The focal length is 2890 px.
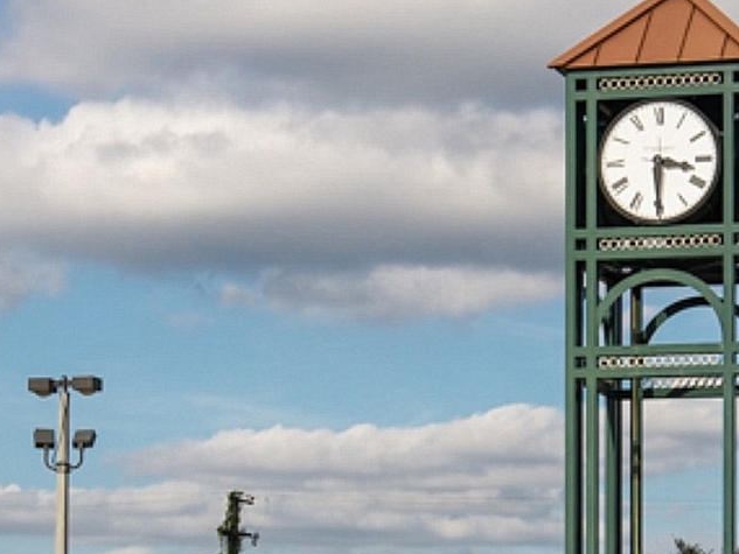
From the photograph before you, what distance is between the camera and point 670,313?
133 ft

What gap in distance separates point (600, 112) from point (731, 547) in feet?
20.5

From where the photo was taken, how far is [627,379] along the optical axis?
39.1 metres

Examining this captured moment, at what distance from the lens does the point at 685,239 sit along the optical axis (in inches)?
1517

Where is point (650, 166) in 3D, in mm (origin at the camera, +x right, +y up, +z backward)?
(3749, 1478, -38611)

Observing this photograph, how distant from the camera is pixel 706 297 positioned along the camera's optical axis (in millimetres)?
38599

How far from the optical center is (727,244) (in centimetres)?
3826

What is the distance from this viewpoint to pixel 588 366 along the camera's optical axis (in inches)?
1529

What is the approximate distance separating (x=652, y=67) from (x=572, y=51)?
120 cm

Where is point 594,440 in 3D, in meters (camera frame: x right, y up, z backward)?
(3.01, -2.19, -38.78)

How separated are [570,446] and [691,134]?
14.6 ft

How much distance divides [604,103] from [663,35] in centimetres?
122

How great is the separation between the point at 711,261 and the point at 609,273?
1588mm

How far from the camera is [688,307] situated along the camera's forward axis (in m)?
40.6

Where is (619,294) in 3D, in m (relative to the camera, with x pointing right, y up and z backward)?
(3.36, -0.24, -39.02)

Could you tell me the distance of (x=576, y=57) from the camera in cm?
3922

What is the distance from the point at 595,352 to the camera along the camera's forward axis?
1529 inches

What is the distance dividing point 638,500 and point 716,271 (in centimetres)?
331
